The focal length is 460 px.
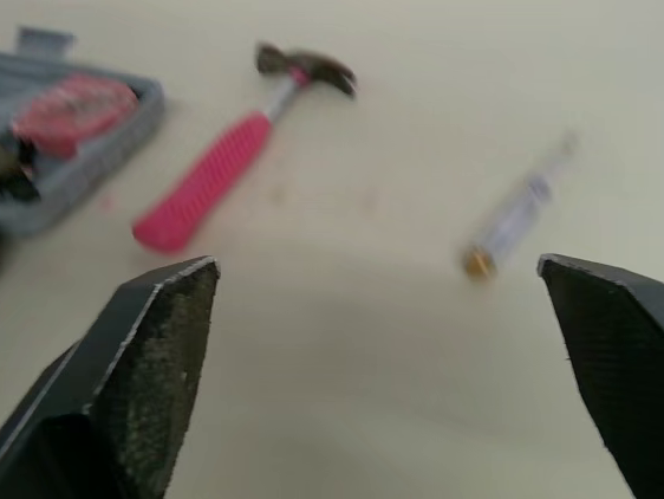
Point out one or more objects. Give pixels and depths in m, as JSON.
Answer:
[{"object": "hammer", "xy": [240, 155], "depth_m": 0.242}]

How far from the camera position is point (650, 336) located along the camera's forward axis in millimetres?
65

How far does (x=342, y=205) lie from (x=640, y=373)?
0.537ft

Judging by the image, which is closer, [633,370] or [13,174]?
[633,370]

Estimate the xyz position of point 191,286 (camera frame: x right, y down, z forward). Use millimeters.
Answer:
(-26, 7, 86)

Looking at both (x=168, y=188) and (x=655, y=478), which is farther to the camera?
(x=168, y=188)

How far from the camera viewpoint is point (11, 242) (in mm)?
207

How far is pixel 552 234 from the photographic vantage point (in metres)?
0.204

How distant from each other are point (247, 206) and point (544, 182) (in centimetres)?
14.5

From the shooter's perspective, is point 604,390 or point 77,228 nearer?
point 604,390

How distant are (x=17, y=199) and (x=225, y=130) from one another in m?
0.108

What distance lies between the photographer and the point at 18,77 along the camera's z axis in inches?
11.13

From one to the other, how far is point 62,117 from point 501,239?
0.234m

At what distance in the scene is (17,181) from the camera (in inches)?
8.38

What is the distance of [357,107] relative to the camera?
0.280 m

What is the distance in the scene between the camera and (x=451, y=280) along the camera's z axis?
0.612ft

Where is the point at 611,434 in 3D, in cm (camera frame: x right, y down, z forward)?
(4.6, 3.0, 7.6)

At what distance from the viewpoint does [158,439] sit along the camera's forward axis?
6.8 cm
